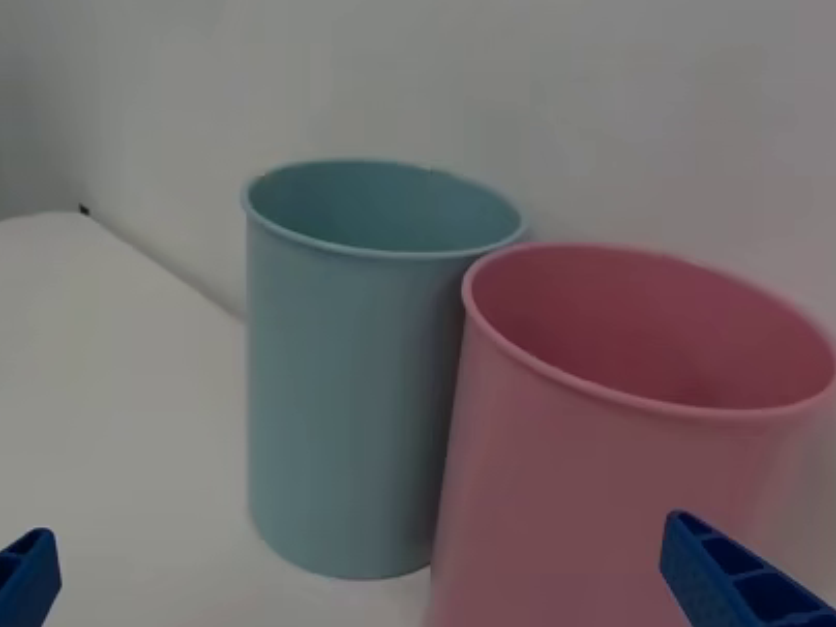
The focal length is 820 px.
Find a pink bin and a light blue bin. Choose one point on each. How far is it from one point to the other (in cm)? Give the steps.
Pink bin: at (636, 516), depth ≈ 32.0 cm
Light blue bin: at (367, 361), depth ≈ 42.8 cm
Difference in the image plane ≈ 11.8 cm
Depth difference = 42.8 - 32.0 = 10.8 cm
Total distance = sqrt(difference in the image plane^2 + depth difference^2) = sqrt(11.8^2 + 10.8^2) = 16.0 cm
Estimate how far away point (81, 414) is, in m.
0.63
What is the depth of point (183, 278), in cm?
87.6
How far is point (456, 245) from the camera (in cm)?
53.4
